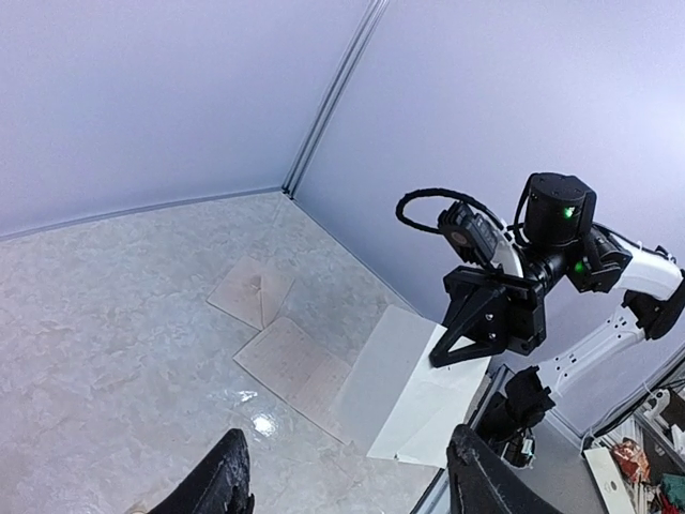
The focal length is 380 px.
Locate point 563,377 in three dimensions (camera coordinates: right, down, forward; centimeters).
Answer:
(35.1, 19.1, 51.5)

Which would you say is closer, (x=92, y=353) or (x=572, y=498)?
(x=92, y=353)

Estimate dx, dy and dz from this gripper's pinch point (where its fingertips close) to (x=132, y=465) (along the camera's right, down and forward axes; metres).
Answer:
(-0.240, 0.183, 0.242)

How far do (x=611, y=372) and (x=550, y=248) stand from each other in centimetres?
56.5

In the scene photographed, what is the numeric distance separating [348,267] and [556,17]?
714 mm

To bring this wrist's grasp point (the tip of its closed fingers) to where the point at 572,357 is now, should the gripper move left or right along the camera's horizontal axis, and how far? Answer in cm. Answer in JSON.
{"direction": "right", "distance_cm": 36.6}

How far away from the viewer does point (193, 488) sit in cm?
6.3

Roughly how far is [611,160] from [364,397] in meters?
0.650

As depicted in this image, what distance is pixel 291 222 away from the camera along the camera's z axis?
35.12 inches

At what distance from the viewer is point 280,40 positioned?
679 millimetres

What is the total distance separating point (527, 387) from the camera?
554mm

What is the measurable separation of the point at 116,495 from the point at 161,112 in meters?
0.600

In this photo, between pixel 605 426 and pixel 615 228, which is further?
pixel 605 426

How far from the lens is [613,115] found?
1.858 feet

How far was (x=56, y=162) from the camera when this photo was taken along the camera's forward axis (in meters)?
0.484

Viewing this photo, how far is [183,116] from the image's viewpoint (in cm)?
63.7

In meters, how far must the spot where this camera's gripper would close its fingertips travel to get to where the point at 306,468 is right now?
0.412

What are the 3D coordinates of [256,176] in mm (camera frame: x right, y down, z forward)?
(-219, -204, 917)

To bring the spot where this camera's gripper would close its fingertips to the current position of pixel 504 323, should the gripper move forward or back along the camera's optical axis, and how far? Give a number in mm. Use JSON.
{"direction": "forward", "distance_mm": 220}

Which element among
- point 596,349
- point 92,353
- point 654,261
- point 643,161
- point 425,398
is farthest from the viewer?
point 643,161

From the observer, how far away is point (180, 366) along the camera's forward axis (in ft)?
1.544

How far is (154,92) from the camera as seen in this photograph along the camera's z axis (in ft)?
1.822

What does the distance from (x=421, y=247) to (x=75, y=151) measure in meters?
0.749

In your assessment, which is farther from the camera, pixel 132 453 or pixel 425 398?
pixel 132 453

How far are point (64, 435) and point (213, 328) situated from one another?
11.01 inches

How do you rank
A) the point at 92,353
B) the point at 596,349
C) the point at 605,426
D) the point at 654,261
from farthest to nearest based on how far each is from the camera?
the point at 605,426, the point at 596,349, the point at 92,353, the point at 654,261

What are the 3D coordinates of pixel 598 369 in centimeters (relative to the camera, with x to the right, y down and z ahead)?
(56.3, 24.7, 67.9)
